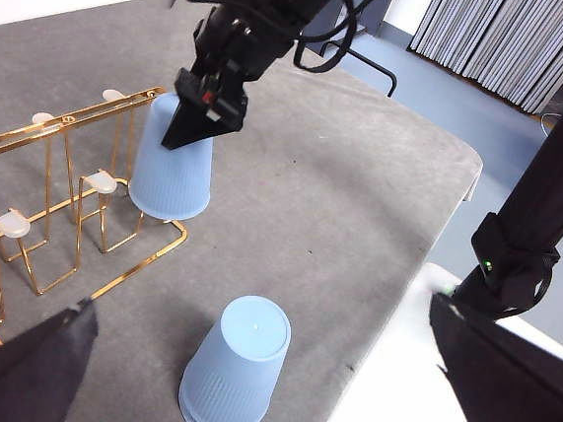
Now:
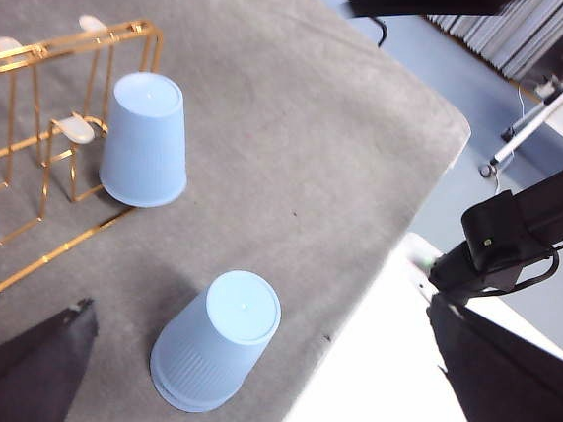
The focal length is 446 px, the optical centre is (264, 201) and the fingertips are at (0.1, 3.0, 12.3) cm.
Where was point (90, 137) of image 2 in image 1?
[114, 188]
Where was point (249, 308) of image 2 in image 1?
[261, 328]
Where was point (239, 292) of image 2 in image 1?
[250, 313]
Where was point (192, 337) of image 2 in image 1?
[213, 362]
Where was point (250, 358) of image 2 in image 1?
[269, 377]
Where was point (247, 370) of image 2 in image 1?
[269, 393]
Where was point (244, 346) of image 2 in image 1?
[260, 363]
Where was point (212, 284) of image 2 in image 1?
[225, 308]
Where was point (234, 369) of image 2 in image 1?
[255, 391]
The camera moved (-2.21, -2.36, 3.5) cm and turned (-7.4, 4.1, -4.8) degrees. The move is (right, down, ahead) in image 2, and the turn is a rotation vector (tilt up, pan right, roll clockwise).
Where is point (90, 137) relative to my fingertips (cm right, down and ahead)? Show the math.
Match in image 1: (114, 188)
Lens distortion: small
Without the rotation = (114, 188) rotated by (7.4, -4.1, 4.8) degrees = (79, 114)
Shift in y = 114 - 137 = -23 px
Pixels from centre = 114 - 201 = -87 px
Depth = (focal length * move down - pixels from centre * move ahead) / shift = (446 * (-2.36) - (-87) * 3.5) / (-23) = (-1052.56 - (-304.5)) / (-23) = -748.06 / (-23) = 32.5 cm
Right of the camera = (x - centre x) * depth / focal length = (90 - 264) * 32.5 / 446 = -12.7 cm
Down from the camera = (y - centre y) * depth / focal length = (137 - 201) * 32.5 / 446 = -4.7 cm
From the fingertips = (right, down, depth) - fingertips = (-12.7, -4.7, 32.5) - (0.1, 3.0, 12.3) = (-12.8, -7.7, 20.2) cm
Between the fingers? no
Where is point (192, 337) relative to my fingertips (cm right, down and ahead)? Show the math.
Match in image 1: (213, 362)
Lens distortion: small
Without the rotation = (213, 362) rotated by (7.4, -4.1, 4.8) degrees = (172, 295)
Shift in y = 295 - 337 = -42 px
Pixels from centre = 295 - 201 = 94 px
Depth = (focal length * move down - pixels from centre * move ahead) / shift = (446 * (-2.36) - 94 * 3.5) / (-42) = (-1052.56 - 329) / (-42) = -1381.56 / (-42) = 32.9 cm
Right of the camera = (x - centre x) * depth / focal length = (192 - 264) * 32.9 / 446 = -5.3 cm
Down from the camera = (y - centre y) * depth / focal length = (337 - 201) * 32.9 / 446 = 10.0 cm
From the fingertips = (right, down, depth) - fingertips = (-5.3, 10.0, 32.9) - (0.1, 3.0, 12.3) = (-5.4, 7.0, 20.6) cm
Between the fingers? no
